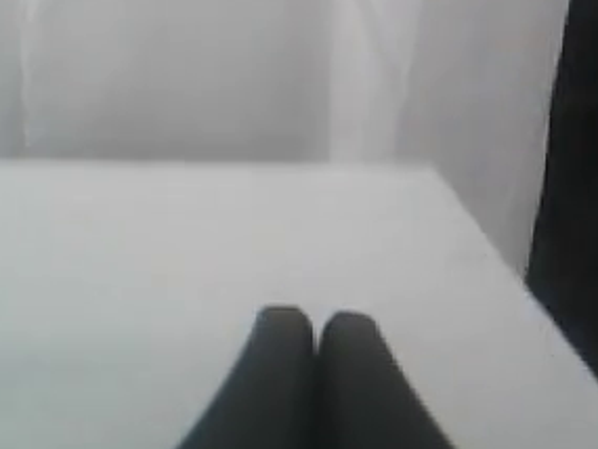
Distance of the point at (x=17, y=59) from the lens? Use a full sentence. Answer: The camera is separated from the point at (x=17, y=59) by 0.802 m.
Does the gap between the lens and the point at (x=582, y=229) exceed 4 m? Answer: No
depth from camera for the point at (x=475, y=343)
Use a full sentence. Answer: The distance between the lens and the point at (x=475, y=343) is 0.566 m.
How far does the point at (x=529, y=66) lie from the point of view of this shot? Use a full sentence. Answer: Looking through the camera, the point at (x=529, y=66) is about 0.902 m away.
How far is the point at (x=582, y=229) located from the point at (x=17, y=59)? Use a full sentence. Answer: A string stretched from the point at (x=582, y=229) to the point at (x=17, y=59) would measure 1.481 m.
